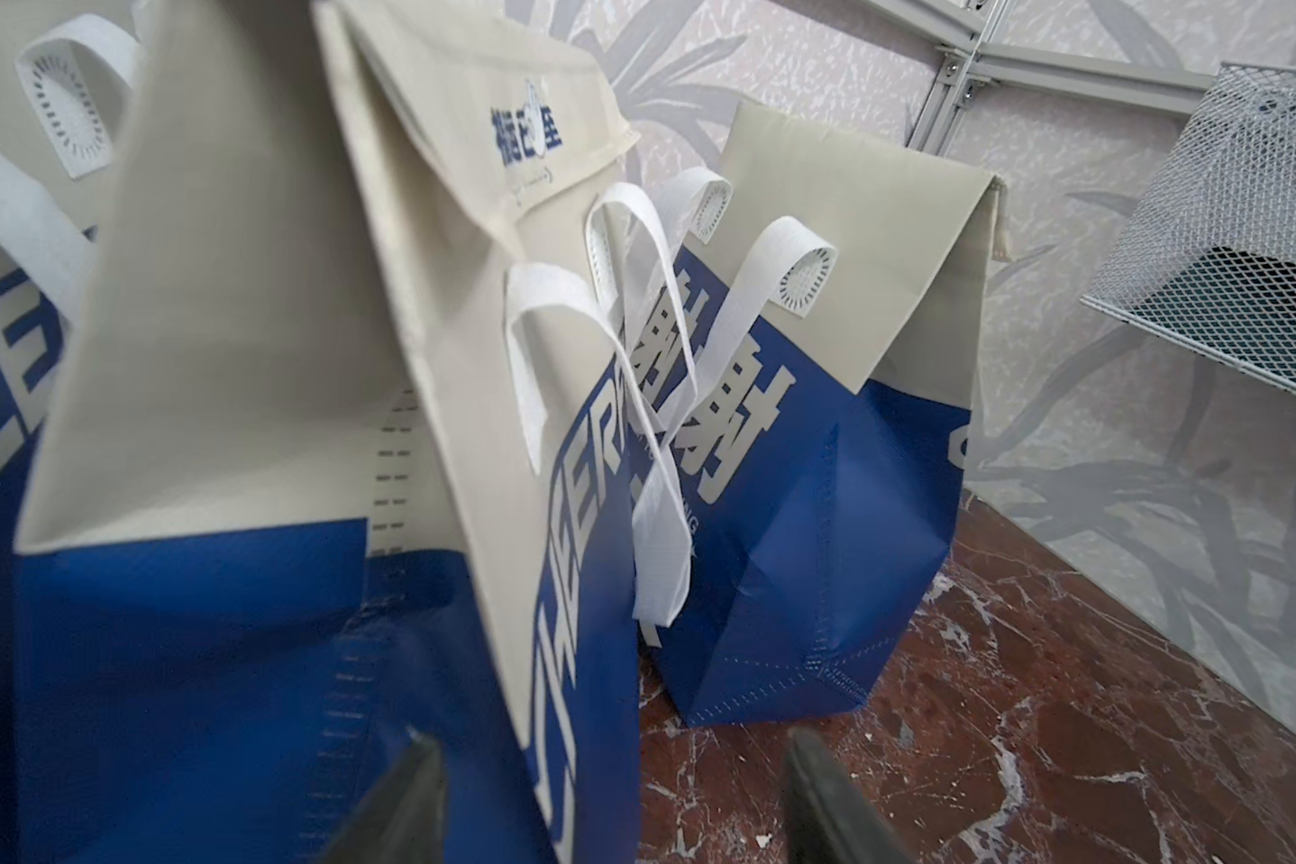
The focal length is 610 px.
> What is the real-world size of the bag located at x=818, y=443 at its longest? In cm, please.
approx. 26.5 centimeters
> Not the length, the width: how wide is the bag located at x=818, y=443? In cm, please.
approx. 13.3 centimeters
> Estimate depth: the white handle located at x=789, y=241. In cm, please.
approx. 24.2 centimeters
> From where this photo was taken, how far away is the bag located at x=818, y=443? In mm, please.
approx. 236 millimeters
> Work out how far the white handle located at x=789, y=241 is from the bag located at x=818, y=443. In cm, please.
approx. 7.6 centimeters
